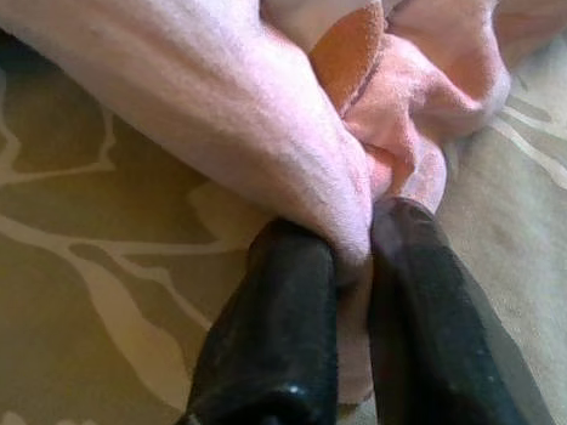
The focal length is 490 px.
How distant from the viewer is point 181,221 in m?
0.10

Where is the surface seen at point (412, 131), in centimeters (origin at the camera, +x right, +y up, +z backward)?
(2.7, 1.7, -10.2)

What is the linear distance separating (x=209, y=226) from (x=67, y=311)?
0.03 m

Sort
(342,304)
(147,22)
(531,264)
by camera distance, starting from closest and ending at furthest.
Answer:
(147,22) < (342,304) < (531,264)

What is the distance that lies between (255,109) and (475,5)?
6.3 centimetres

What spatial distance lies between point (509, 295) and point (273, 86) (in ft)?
0.26

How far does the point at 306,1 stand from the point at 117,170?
0.05 meters

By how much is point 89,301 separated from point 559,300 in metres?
0.11

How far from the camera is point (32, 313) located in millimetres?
99

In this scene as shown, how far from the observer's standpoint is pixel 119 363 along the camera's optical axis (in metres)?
0.10

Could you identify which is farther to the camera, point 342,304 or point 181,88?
point 342,304

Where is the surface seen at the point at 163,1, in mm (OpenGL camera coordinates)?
(-15, 27, -62)

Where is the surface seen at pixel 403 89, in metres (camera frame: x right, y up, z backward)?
(0.024, 0.025, -0.097)

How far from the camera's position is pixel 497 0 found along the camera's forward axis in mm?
106

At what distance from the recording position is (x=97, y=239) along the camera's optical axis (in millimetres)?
103

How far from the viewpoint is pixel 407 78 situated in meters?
0.10

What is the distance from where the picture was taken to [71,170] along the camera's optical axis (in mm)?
105

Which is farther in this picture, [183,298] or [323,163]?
[183,298]

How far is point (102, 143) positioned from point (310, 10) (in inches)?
2.07

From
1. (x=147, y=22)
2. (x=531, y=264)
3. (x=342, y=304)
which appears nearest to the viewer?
(x=147, y=22)

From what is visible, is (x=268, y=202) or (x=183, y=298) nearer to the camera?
(x=268, y=202)

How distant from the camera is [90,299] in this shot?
10.0cm

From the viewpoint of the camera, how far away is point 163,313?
0.333 feet
